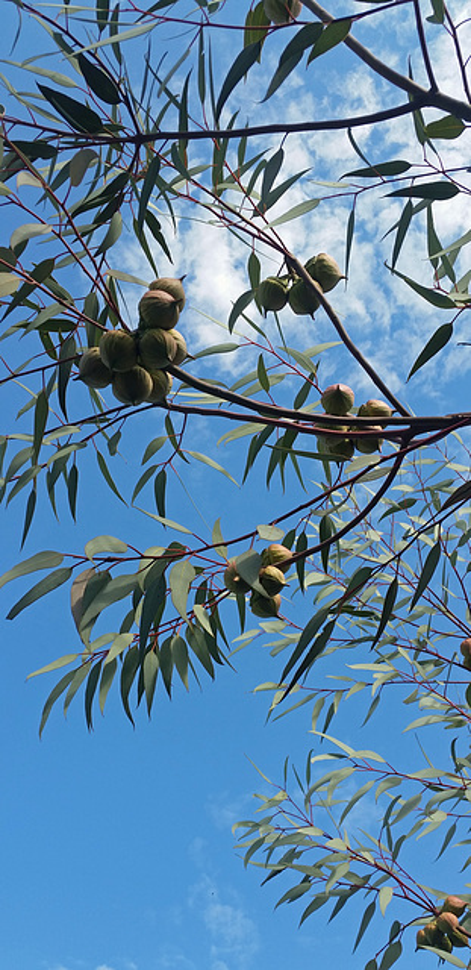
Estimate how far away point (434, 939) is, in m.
2.239
